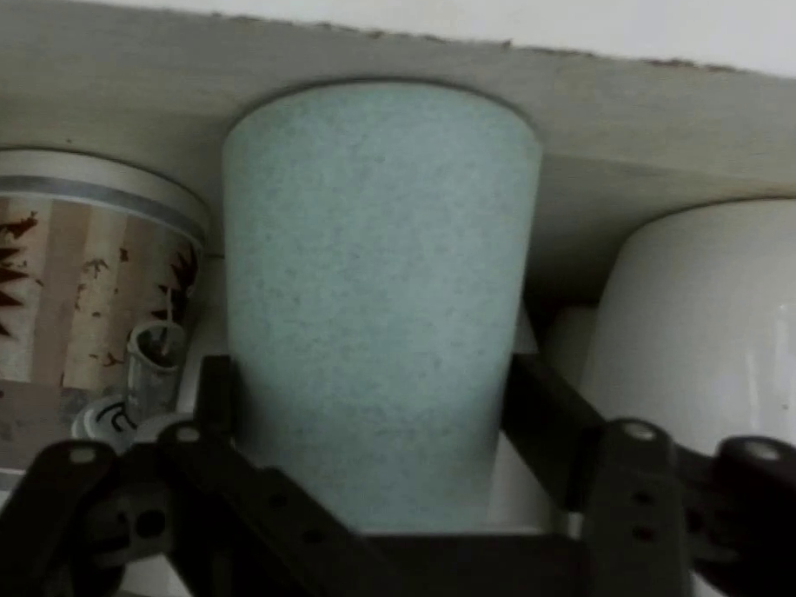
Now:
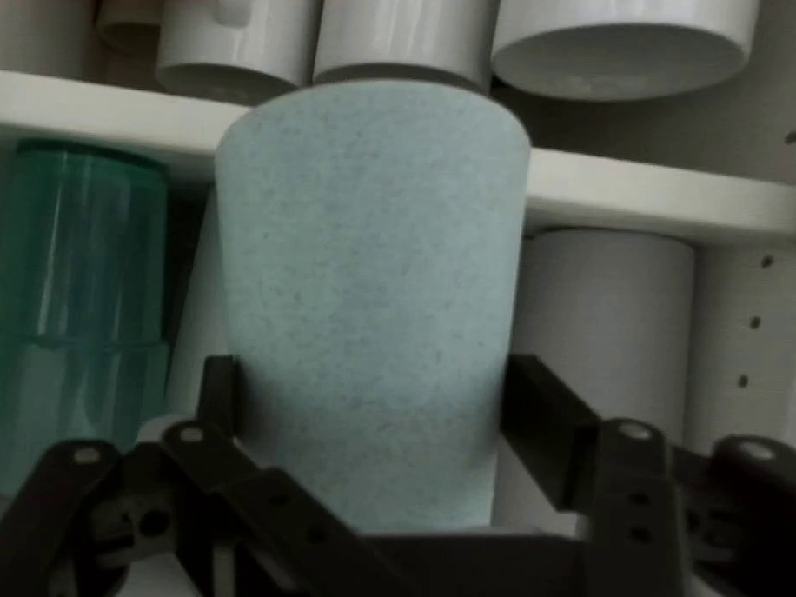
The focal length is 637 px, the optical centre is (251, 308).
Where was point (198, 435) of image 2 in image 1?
on the gripper
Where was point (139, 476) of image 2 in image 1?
on the gripper
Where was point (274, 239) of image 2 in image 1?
moved
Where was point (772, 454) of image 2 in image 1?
on the gripper
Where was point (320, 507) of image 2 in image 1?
on the gripper
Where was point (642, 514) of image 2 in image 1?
on the gripper
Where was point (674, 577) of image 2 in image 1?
on the gripper
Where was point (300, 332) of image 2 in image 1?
moved
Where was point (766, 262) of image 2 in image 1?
out of view
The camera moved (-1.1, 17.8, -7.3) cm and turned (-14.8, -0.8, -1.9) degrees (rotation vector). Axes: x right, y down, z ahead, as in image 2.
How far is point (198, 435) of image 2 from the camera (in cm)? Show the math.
Match in image 1: it moves with the camera, so can't triangulate
Depth by eye ≈ 12.0 cm
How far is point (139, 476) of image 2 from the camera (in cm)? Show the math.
Match in image 1: it moves with the camera, so can't triangulate
Depth by eye ≈ 11.6 cm
